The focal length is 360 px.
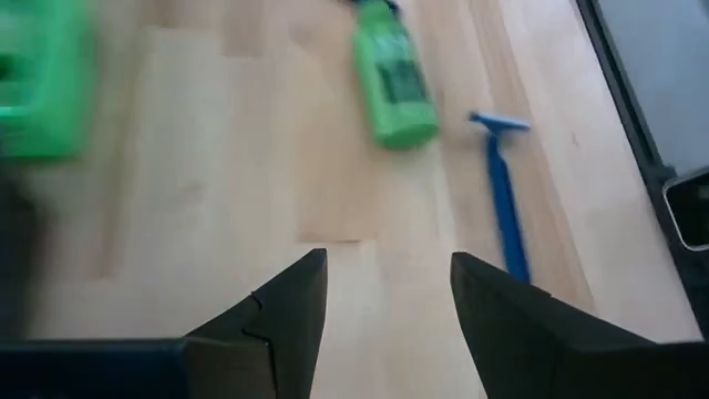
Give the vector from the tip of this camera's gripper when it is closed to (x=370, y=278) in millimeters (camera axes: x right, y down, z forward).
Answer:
(-3, 22, 83)

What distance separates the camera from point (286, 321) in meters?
0.065

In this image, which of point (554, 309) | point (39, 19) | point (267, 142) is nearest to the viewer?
point (554, 309)

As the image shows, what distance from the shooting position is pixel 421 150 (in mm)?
224

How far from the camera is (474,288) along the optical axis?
8.9cm

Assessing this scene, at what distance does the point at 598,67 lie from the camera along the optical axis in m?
0.274

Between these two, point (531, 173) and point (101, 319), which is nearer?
point (101, 319)

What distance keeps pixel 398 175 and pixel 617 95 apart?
0.186 m

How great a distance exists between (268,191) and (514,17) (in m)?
0.236

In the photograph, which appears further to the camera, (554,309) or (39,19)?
(39,19)

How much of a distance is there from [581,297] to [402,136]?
139 millimetres

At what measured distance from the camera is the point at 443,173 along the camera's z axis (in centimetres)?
22.1

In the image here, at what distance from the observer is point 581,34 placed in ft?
0.931

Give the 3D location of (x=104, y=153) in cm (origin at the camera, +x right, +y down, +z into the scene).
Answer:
(-13.8, -2.7, 19.4)

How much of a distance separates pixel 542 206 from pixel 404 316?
0.113 metres

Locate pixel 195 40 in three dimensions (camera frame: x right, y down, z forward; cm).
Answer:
(-10.4, -10.4, 22.8)

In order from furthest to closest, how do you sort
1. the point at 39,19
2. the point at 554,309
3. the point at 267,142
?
the point at 267,142 → the point at 39,19 → the point at 554,309

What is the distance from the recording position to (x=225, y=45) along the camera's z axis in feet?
0.753

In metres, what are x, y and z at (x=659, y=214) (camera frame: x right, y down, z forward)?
(0.194, 0.007, 0.228)

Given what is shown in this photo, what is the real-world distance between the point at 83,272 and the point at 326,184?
12.8cm

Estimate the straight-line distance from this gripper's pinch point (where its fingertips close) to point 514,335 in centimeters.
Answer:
4.4

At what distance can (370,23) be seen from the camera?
0.734 ft

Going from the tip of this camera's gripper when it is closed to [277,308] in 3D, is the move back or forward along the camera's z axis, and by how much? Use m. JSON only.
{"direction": "back", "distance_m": 0.041}

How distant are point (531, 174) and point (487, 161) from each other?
3.0 centimetres

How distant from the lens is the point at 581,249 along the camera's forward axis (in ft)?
0.712

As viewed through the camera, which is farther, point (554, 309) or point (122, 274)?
point (122, 274)

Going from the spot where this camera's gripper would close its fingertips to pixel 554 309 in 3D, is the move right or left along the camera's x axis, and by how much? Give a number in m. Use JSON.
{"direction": "right", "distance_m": 0.028}
